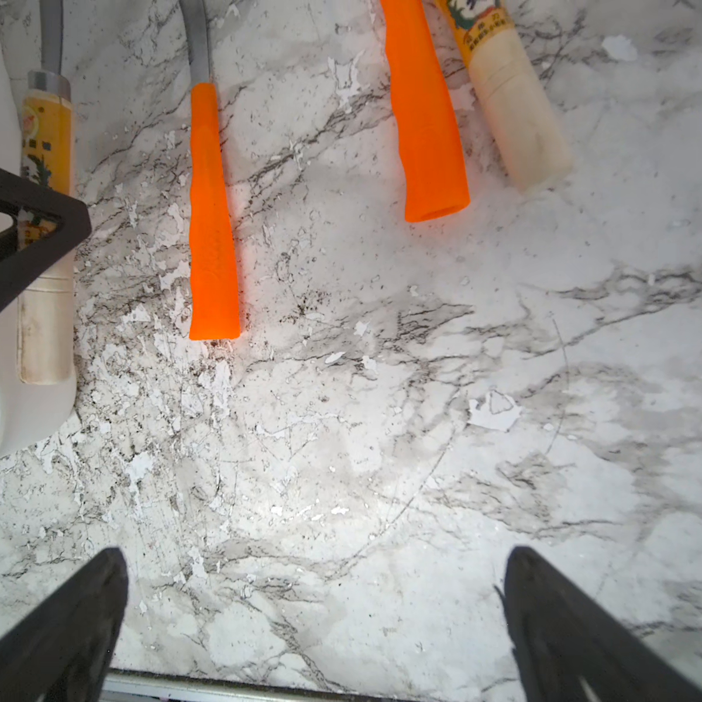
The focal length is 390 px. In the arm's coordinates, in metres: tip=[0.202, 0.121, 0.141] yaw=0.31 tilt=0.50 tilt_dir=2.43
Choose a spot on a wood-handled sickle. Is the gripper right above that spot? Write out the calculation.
Wood-handled sickle: at (513, 96)
Going straight down, the gripper lands at: (373, 433)
Offset right in the picture ~ 0.062 m
Offset up in the picture ~ 0.151 m
Picture right, in the arm's axes = (cos(yaw), sin(yaw)) = (cos(0.31), sin(0.31)) = (0.952, 0.305)
Picture up, in the arm's axes = (-sin(yaw), cos(yaw)) = (-0.305, 0.952)
Move = offset right * picture right + offset up * picture up = 0.062 * (0.952, 0.305) + 0.151 * (-0.305, 0.952) = (0.013, 0.163) m
New position = tip + move = (0.202, 0.121) + (0.013, 0.163) = (0.215, 0.284) m
Length of the move = sqrt(0.013**2 + 0.163**2) = 0.164 m
Lined up (within 0.02 m)? 0.164 >= 0.02, so no
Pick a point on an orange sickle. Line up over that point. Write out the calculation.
Orange sickle: at (425, 109)
Going straight down, the gripper lands at: (373, 433)
Offset right in the picture ~ 0.025 m
Offset up in the picture ~ 0.157 m
Picture right, in the arm's axes = (cos(yaw), sin(yaw)) = (cos(0.31), sin(0.31)) = (0.952, 0.305)
Picture up, in the arm's axes = (-sin(yaw), cos(yaw)) = (-0.305, 0.952)
Move = offset right * picture right + offset up * picture up = 0.025 * (0.952, 0.305) + 0.157 * (-0.305, 0.952) = (-0.024, 0.157) m
New position = tip + move = (0.202, 0.121) + (-0.024, 0.157) = (0.178, 0.278) m
Length of the move = sqrt((-0.024)**2 + 0.157**2) = 0.159 m
Lined up to begin with (within 0.02 m)? 0.159 >= 0.02, so no
